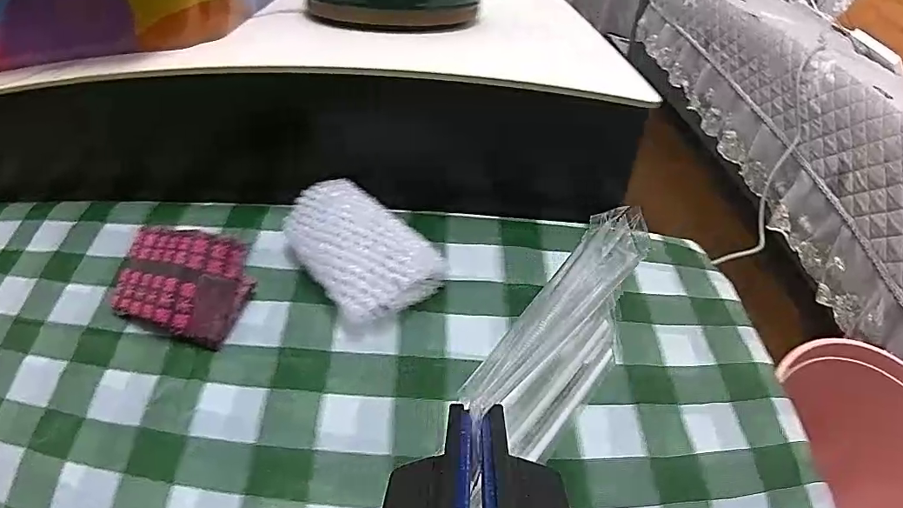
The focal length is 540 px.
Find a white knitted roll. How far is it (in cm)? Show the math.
Location: (365, 250)
Edges: (316, 282), (401, 217)
Apparent size = sqrt((401 - 316)**2 + (282 - 217)**2) = 107 px
Physical size ~ 5.7 cm
Depth = focal length * physical size / apparent size = 540 * 5.7 / 107 = 28.8 cm
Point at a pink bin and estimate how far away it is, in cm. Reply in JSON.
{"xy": [894, 485], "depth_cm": 35.6}
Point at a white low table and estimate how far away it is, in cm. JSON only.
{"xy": [304, 68], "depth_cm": 28.1}
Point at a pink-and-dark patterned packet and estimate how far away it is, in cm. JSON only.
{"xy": [182, 285], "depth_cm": 24.4}
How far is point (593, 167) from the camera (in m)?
0.34
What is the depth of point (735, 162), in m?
1.01
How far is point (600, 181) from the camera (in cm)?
34.6
